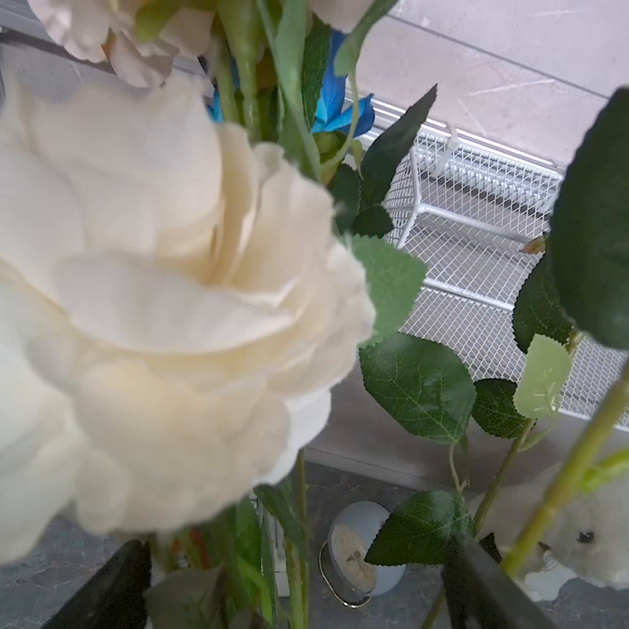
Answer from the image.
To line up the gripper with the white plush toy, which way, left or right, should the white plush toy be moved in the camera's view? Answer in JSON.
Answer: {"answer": "left"}
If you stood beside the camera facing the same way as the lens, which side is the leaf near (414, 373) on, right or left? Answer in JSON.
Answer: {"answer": "right"}
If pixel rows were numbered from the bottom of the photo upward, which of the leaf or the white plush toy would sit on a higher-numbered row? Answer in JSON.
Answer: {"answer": "the leaf"}
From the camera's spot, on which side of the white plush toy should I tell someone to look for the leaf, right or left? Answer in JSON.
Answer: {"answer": "left"}
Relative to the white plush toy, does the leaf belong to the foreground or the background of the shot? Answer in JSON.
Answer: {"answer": "the foreground"}
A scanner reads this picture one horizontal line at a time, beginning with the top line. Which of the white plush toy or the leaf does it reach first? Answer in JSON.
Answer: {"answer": "the leaf"}
